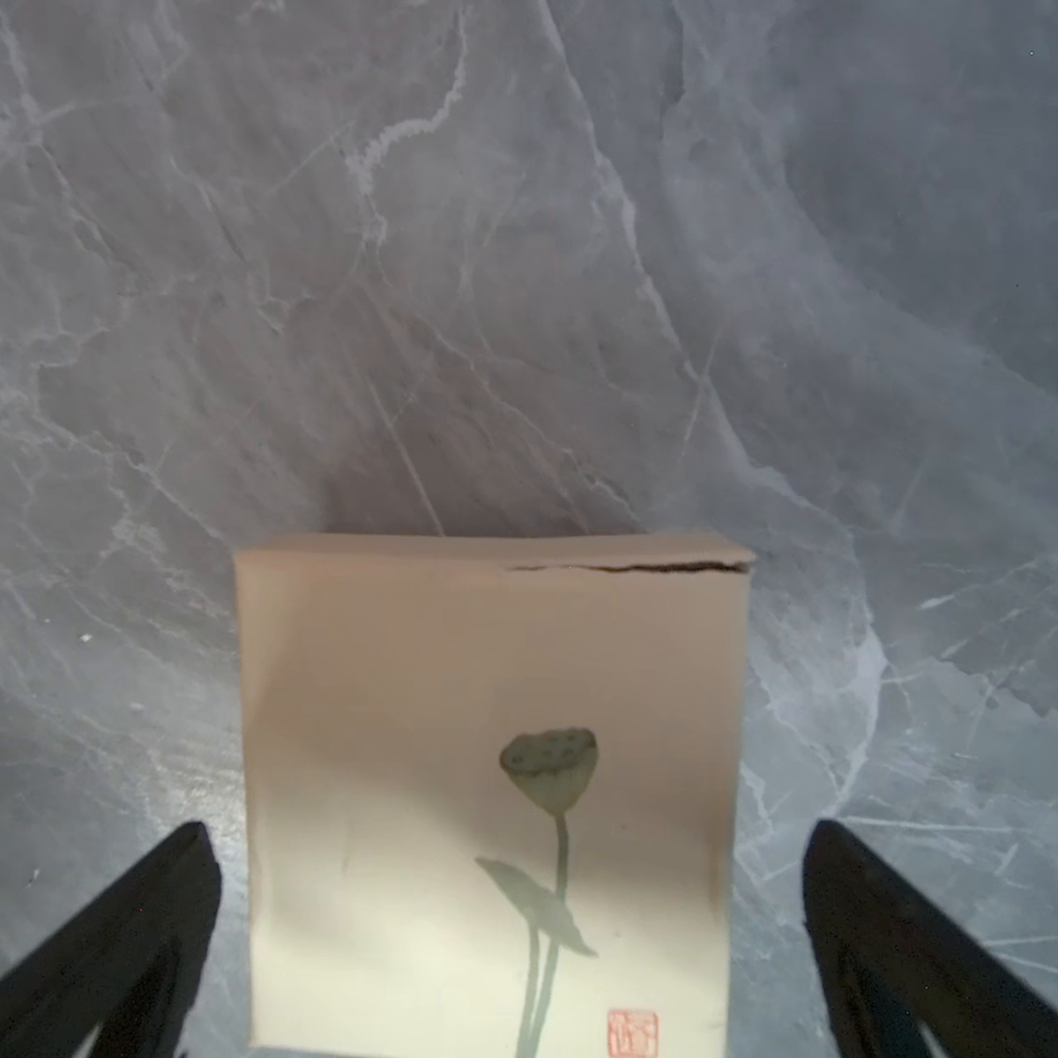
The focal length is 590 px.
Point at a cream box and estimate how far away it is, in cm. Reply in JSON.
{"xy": [487, 658], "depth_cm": 10.2}
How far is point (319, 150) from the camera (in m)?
0.13
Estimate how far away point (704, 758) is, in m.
0.10
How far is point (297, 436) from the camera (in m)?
0.13
